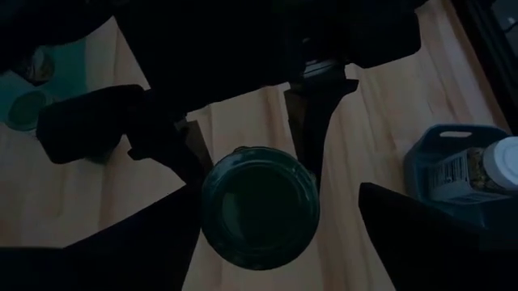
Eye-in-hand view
Query: Gripper needs to go left or right to reach the green lid at (261, 207)?
a. right
b. left
Result: b
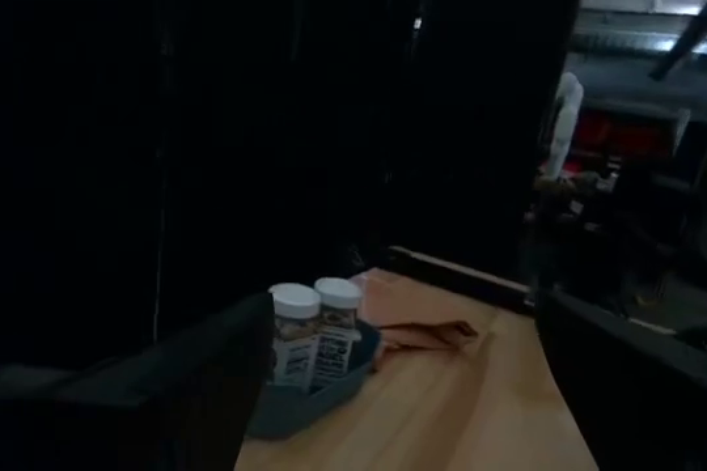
Query: Gripper needs to go left or right to reach the lid at (295, 296)?
a. left
b. right
Result: a
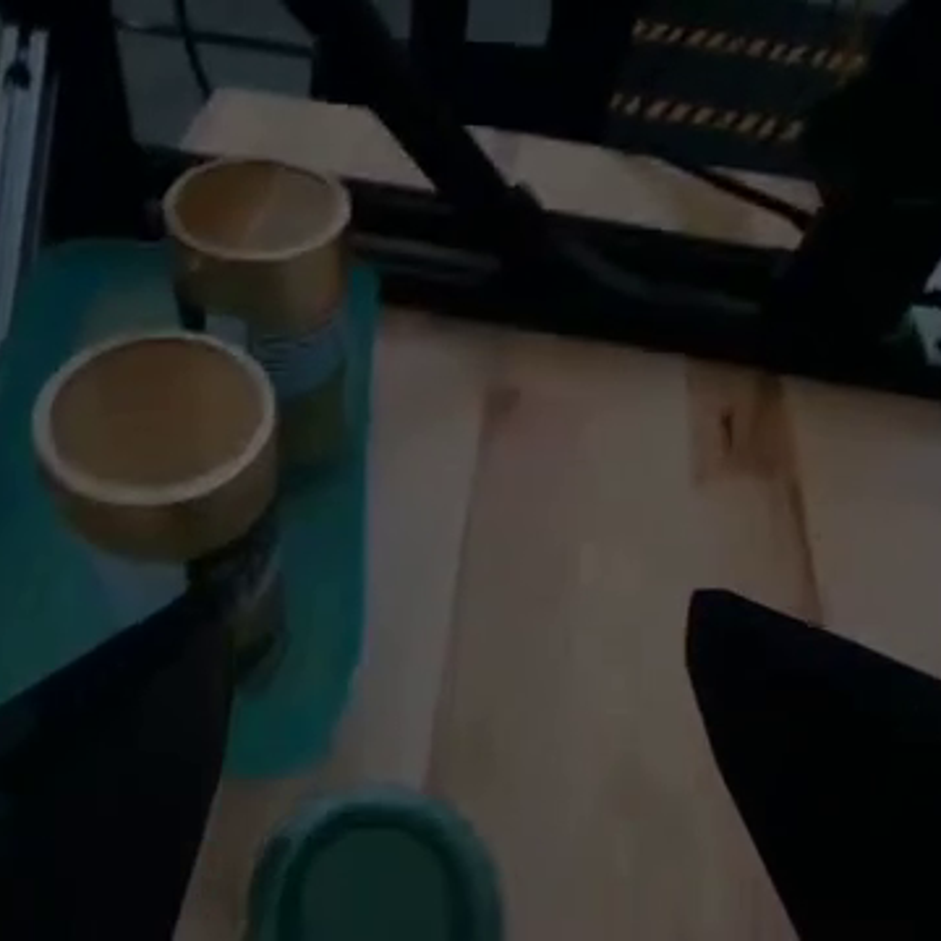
Query: Gripper needs to go left or right to reach the teal tray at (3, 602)?
a. right
b. left
Result: b
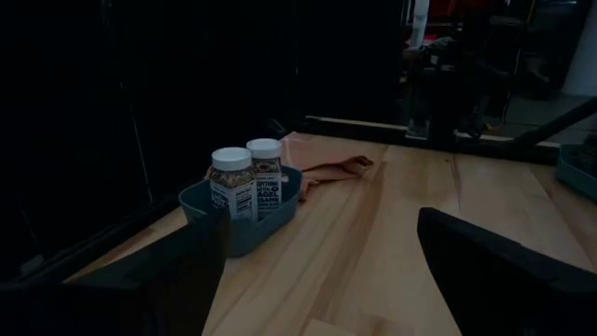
Query: Gripper needs to go left or right to reach the teal tray at (249, 233)?
a. right
b. left
Result: b
